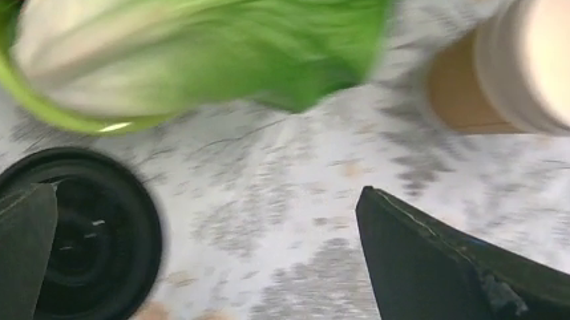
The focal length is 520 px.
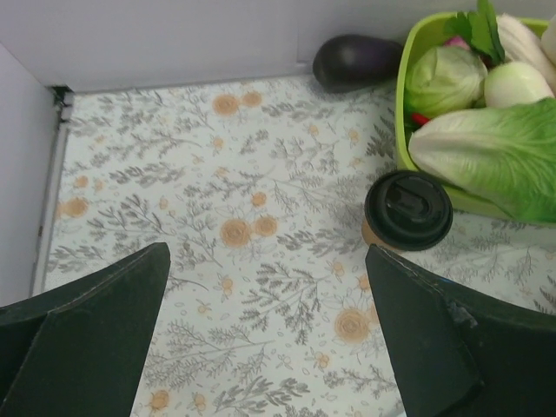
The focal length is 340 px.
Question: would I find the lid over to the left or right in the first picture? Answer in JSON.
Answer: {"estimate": "left"}

